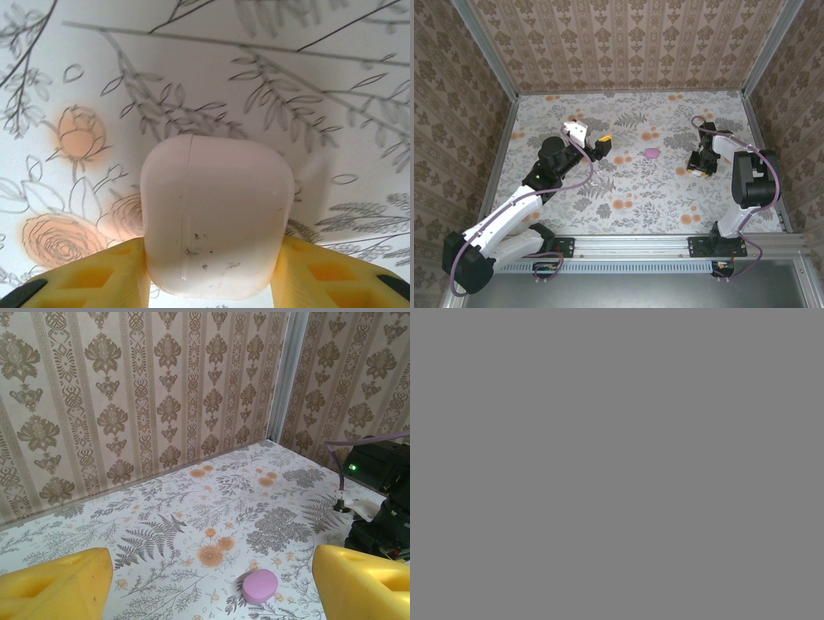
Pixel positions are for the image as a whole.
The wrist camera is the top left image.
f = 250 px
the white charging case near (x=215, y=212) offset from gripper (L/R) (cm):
right: 0.1
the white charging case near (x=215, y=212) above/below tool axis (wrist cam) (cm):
up: 2.7
